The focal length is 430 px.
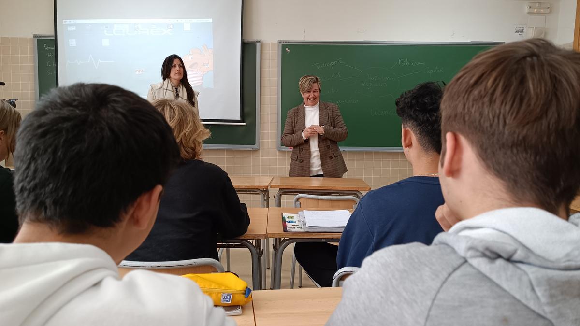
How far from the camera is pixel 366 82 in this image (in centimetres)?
530

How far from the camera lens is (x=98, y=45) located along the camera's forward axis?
17.0 feet

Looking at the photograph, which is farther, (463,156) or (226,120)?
(226,120)

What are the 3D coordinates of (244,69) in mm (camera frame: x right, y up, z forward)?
(-553, 1148, 5230)

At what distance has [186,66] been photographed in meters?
5.23

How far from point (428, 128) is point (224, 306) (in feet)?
3.29

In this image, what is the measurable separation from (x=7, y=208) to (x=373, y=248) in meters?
1.51

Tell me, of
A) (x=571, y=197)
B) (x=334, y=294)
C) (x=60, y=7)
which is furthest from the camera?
(x=60, y=7)

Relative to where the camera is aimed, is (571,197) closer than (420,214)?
Yes

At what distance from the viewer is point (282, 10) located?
5.17m

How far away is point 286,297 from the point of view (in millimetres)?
1401

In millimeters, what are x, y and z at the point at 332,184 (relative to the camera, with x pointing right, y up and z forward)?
(367, -185, 3711)

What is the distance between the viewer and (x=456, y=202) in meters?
0.76

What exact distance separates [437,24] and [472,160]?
509 centimetres

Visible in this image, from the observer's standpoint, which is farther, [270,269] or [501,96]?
[270,269]

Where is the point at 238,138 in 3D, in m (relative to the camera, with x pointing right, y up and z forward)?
(-0.65, 0.30, 5.36)

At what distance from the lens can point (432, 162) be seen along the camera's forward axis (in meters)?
1.63

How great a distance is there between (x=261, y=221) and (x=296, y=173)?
200 cm

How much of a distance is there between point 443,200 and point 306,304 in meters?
0.57

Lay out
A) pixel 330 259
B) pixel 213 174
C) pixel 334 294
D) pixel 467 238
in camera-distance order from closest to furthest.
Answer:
pixel 467 238 < pixel 334 294 < pixel 213 174 < pixel 330 259

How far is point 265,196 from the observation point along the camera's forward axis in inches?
150

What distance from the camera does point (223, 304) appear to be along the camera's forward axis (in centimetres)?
129

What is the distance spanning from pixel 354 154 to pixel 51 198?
4.92 meters
